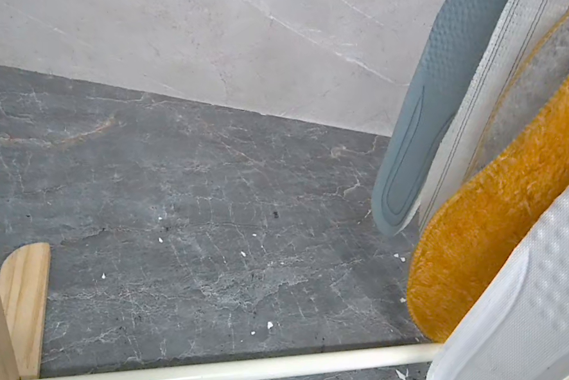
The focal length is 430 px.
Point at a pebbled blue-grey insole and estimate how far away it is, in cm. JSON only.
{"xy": [470, 13], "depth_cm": 29.1}
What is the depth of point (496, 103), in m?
0.278
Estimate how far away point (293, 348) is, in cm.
33.4
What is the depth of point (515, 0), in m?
0.262
